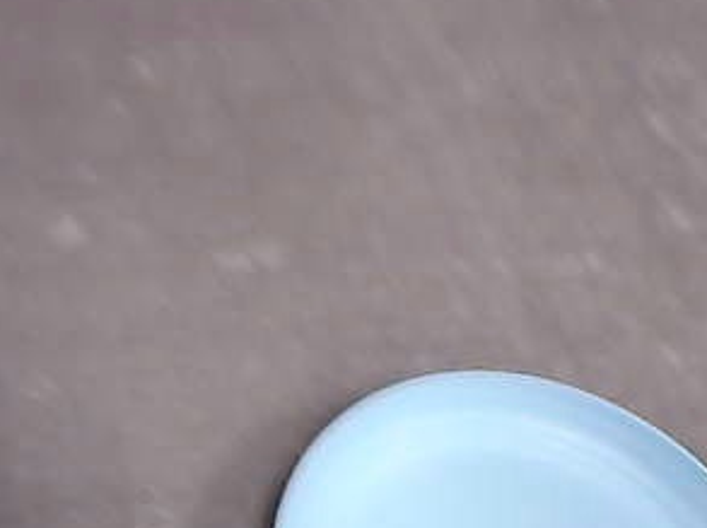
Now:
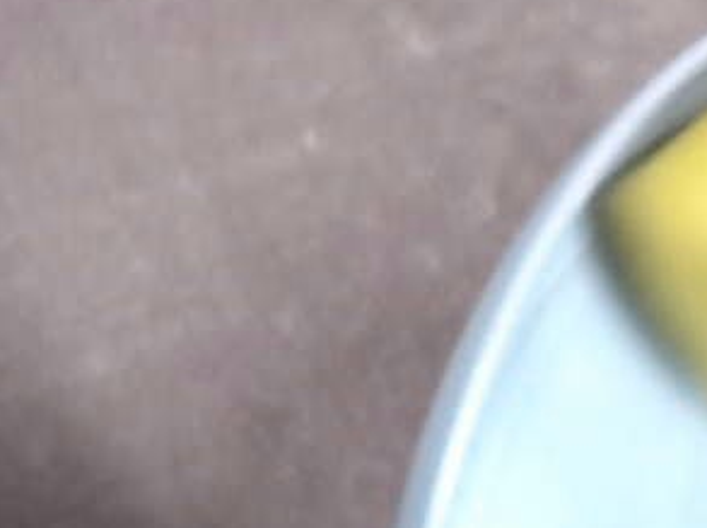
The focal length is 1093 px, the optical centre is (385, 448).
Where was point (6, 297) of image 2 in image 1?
[365, 302]
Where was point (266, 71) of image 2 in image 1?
[565, 205]
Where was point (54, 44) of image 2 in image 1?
[418, 154]
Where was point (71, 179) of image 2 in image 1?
[418, 240]
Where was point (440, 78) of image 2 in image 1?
[693, 240]
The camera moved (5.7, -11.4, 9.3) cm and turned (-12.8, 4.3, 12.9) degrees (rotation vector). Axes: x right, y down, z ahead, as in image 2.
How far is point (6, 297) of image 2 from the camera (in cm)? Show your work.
In image 1: (365, 302)
Lens distortion: small
Without the rotation = (365, 302) rotated by (12.8, -4.3, -12.9) degrees = (217, 60)
Parallax in y = 60 - 297 = -237 px
Pixels from centre = 60 - 448 = -388 px
Depth = (focal length × move down - pixels from centre × move ahead) / parallax = (1093 × (-11.4) - (-388) × 9.3) / (-237) = (-12460.2 - (-3608.4)) / (-237) = -8851.8 / (-237) = 37.3 cm
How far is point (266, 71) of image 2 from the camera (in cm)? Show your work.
In image 1: (565, 205)
Lens distortion: small
Without the rotation = (565, 205) rotated by (12.8, -4.3, -12.9) degrees = (402, -93)
Parallax in y = -93 - 71 = -164 px
Pixels from centre = -93 - 448 = -541 px
Depth = (focal length × move down - pixels from centre × move ahead) / parallax = (1093 × (-11.4) - (-541) × 9.3) / (-164) = (-12460.2 - (-5031.3)) / (-164) = -7428.9 / (-164) = 45.3 cm
